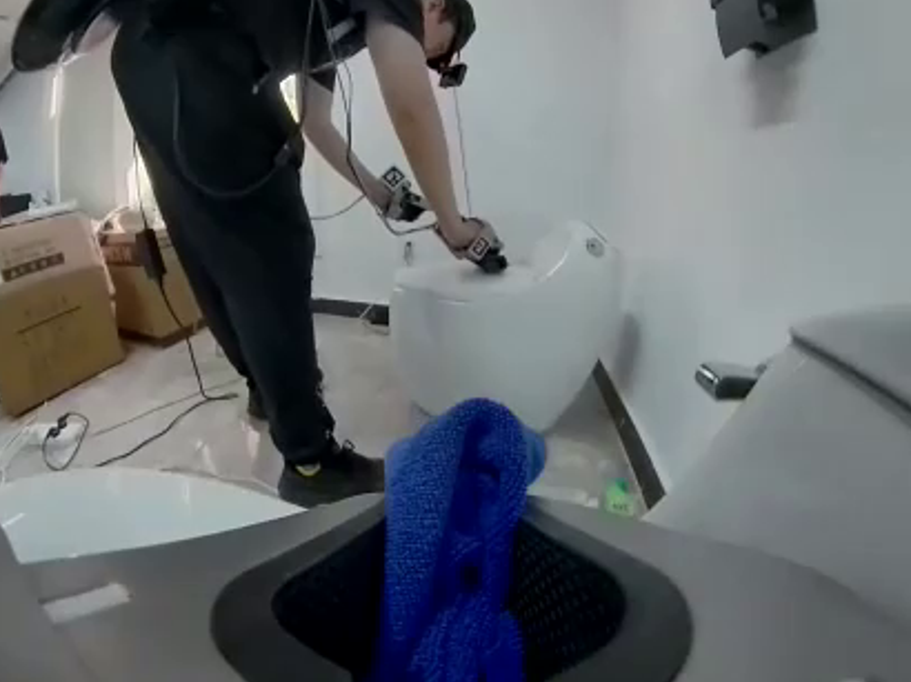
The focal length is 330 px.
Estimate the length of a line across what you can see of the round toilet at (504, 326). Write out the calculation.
Actual span ~ 61.3 cm
Endpoints: (392, 326), (614, 326)
Apparent span = 614 - 392 = 222 px
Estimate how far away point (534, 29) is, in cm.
118.9
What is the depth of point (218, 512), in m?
0.177
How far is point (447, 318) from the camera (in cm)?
85.0
